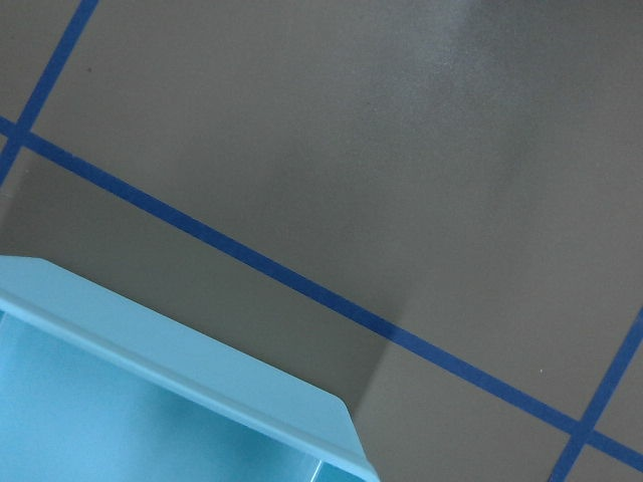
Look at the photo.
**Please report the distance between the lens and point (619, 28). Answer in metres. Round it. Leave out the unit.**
0.29

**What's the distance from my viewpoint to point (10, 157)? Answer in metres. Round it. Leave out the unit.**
0.29

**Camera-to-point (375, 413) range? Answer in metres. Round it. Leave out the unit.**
0.29

